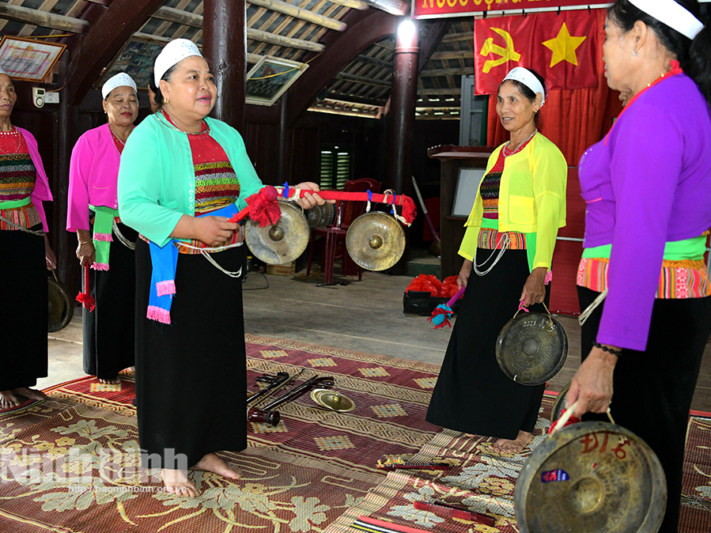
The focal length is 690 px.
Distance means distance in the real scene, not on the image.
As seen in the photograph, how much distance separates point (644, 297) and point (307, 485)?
1.77m

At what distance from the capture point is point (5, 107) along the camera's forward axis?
11.3 ft

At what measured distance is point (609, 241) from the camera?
162 cm

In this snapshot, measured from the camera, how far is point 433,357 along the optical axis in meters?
4.94

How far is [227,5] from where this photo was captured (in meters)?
4.92

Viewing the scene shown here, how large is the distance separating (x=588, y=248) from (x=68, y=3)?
5.43 m

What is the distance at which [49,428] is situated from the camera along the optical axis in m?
3.31

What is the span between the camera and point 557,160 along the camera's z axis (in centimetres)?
297

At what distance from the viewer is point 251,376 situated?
4228mm

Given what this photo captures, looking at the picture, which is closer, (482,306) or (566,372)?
(482,306)

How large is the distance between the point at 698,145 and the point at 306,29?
7.86 m

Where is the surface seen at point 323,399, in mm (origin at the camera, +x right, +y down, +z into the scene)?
(-170, 714, 3709)

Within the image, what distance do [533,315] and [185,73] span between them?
1.73 metres

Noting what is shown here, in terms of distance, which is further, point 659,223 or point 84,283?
point 84,283

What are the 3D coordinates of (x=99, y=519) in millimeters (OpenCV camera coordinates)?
(-912, 902, 2450)

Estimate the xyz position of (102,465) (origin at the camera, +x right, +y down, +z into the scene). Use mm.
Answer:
(-1065, 837, 2899)

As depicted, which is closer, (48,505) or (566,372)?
(48,505)

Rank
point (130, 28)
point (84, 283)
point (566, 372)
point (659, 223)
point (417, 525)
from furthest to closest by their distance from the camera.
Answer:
1. point (130, 28)
2. point (566, 372)
3. point (84, 283)
4. point (417, 525)
5. point (659, 223)

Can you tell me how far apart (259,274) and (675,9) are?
23.0ft

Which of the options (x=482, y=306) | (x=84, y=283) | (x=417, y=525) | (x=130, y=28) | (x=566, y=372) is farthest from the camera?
(x=130, y=28)

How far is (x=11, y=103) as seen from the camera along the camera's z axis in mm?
3483

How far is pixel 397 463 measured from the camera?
2.99m

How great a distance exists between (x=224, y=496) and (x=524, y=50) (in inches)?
206
